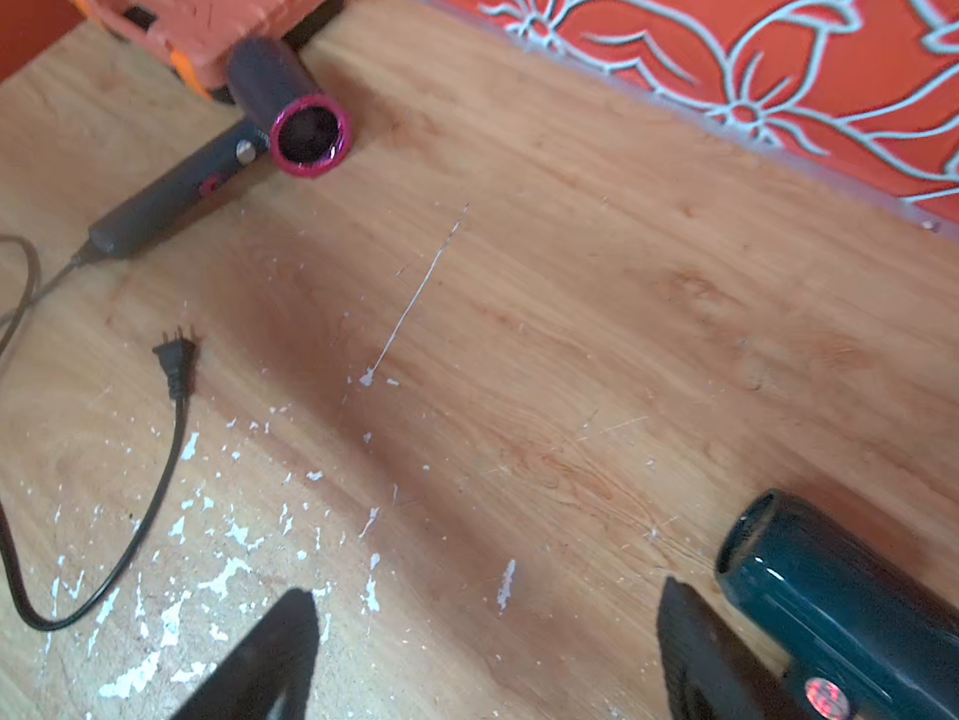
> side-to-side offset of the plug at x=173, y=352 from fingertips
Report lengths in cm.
25.5 centimetres to the left
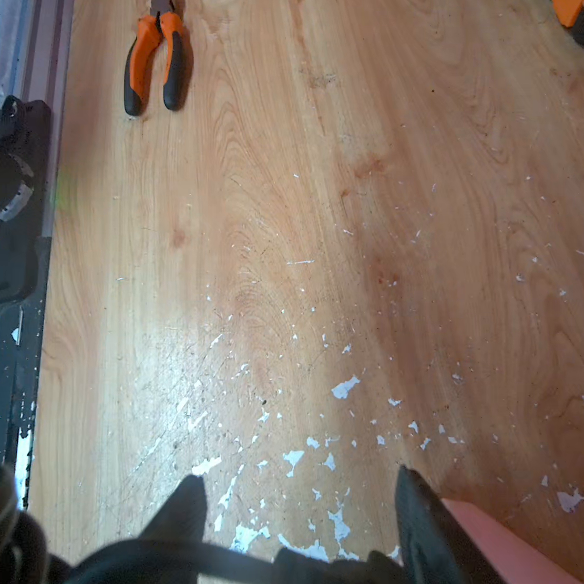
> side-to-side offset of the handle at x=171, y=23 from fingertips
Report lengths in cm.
13.5 centimetres to the left
